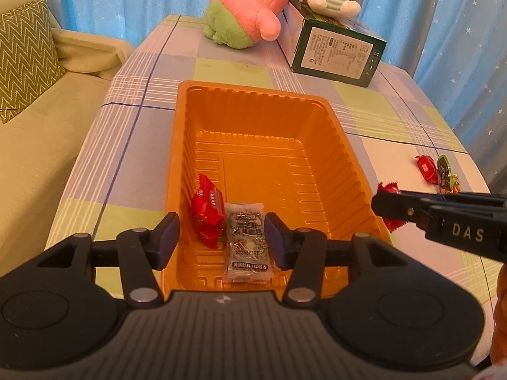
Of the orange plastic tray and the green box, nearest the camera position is the orange plastic tray.
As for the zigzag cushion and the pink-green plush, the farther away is the zigzag cushion.
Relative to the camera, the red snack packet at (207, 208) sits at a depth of 23.2 cm.
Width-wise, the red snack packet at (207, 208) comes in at 3.0 cm.
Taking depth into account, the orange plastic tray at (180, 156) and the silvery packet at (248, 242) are 10.6 cm apart.
